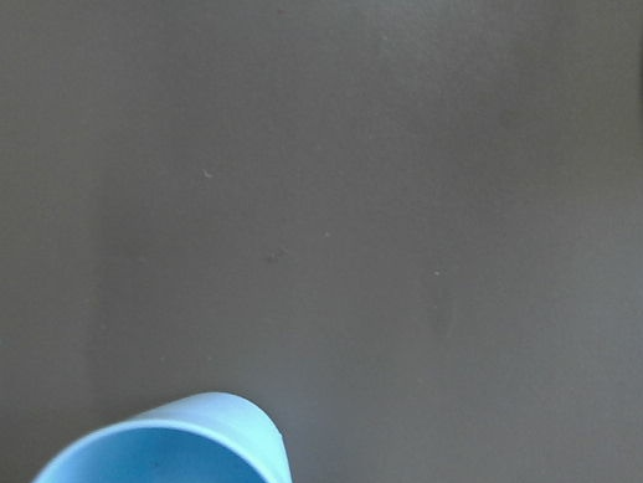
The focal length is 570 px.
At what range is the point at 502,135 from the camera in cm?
23.6

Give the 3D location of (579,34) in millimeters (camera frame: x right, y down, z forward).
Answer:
(106, -85, 237)

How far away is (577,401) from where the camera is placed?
0.231 metres

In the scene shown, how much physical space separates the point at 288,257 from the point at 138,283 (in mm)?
62

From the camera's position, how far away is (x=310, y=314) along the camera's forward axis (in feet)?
0.764

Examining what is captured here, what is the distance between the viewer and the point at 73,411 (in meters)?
0.231

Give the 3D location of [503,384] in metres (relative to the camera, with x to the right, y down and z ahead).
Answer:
(0.073, 0.058, 0.231)

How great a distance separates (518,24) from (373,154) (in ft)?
0.265

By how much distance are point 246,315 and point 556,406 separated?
130mm

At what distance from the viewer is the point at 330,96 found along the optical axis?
0.237 m

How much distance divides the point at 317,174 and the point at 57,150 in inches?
4.23

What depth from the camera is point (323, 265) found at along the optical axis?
23.4 centimetres

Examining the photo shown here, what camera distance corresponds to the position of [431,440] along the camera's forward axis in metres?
0.230

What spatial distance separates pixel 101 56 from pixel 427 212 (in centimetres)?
15.0

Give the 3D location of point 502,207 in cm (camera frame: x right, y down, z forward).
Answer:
(7.4, -1.4, 23.4)

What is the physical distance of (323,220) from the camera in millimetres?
235

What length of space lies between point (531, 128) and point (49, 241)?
0.203m

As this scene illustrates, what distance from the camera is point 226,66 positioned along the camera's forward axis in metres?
0.238
